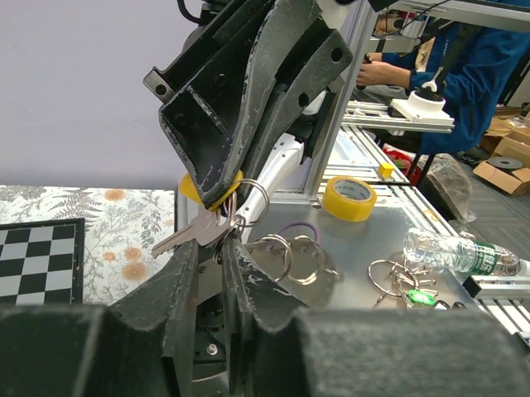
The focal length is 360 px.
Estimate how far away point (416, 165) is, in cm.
165.1
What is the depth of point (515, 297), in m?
0.612
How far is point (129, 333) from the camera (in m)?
0.042
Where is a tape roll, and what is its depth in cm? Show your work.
Pixel: (349, 198)
Edges: (325, 189), (372, 208)
Apparent size = √((372 - 325)² + (208 - 189)²) = 51 px
Real size ≈ 10.2 cm
Depth = focal length · real size / apparent size = 360 · 10.2 / 51 = 72.0 cm
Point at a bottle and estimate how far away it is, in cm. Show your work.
Pixel: (462, 257)
Edges: (460, 271), (464, 238)
Apparent size = √((464 - 460)² + (271 - 238)²) = 33 px
Real size ≈ 6.3 cm
Depth = focal length · real size / apparent size = 360 · 6.3 / 33 = 68.7 cm
